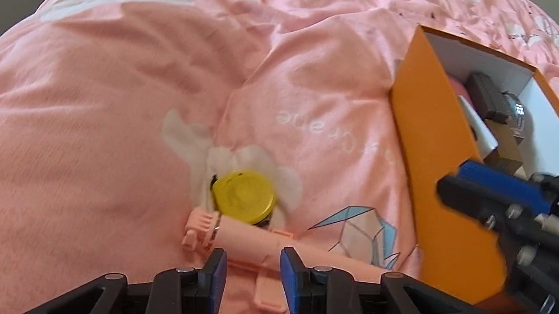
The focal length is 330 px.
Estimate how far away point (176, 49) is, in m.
0.312
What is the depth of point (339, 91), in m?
0.351
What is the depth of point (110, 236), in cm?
16.9
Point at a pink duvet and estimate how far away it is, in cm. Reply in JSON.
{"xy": [89, 132], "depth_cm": 18.3}
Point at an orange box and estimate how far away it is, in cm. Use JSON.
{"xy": [441, 158], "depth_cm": 25.3}
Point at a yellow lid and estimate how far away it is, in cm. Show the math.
Position in the image: (243, 197)
Opposite edges: (211, 183), (276, 206)
Span in the image = sqrt((276 - 211)^2 + (206 - 183)^2) = 69 px
True span ≈ 6.1 cm
Distance from the camera = focal length * true span / span in the image = 330 * 6.1 / 69 = 29.2 cm
